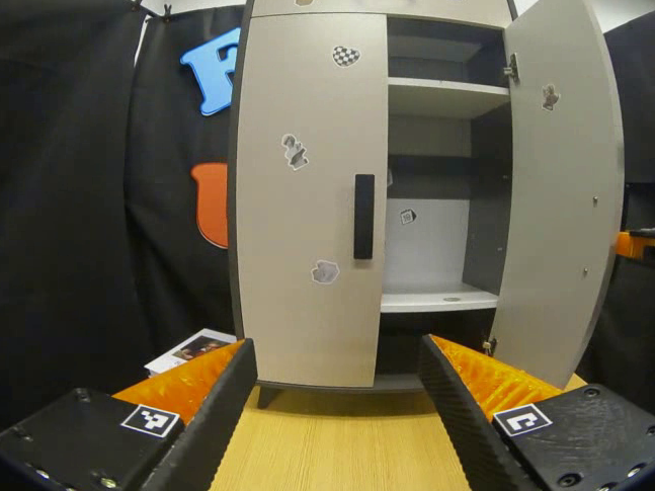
Input: Compared with the spot at pixel column 151, row 316, is the spot at pixel column 327, row 259 farther from the camera? Return a boolean.
Output: false
Input: How far away from the viewer does the spot at pixel column 247, row 241 sit? Report lengths in meters.
Output: 0.528 metres
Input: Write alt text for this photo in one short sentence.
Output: A robot gripper with orange-lined fingers faces a pale, stickered cabinet in front of black curtains.
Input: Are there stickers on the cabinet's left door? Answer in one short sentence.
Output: Yes, there are several stickers on the left door.
Input: Where along the depth axis is the black handle located at column 362, row 216, counting from the camera? Report lengths in meters.
Output: 0.495 metres
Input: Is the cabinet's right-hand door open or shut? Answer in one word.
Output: Open
